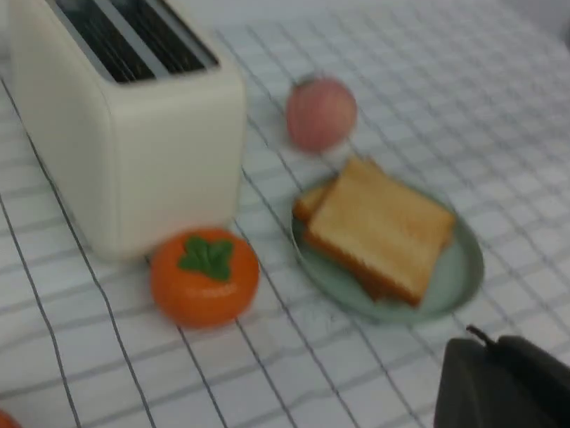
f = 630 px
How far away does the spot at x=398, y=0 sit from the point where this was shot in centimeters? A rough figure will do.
97 centimetres

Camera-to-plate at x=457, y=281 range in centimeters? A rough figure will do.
60 centimetres

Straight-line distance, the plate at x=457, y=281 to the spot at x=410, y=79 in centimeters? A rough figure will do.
36 centimetres

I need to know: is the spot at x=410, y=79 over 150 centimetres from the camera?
No

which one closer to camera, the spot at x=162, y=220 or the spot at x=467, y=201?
The spot at x=162, y=220

